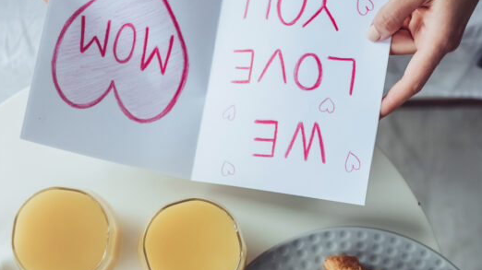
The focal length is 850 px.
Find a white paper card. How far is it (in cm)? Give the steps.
Location: (213, 60)
Edges: (44, 29), (382, 88)
Apparent size = √((382 − 44)² + (88 − 29)²) = 343 px
Physical size ≈ 29.5 cm
Distance from the camera = focal length × physical size ÷ apparent size = 850 × 29.5 ÷ 343 = 73.1 cm
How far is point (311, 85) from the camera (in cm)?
72.6
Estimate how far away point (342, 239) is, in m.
0.744
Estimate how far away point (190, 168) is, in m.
0.744
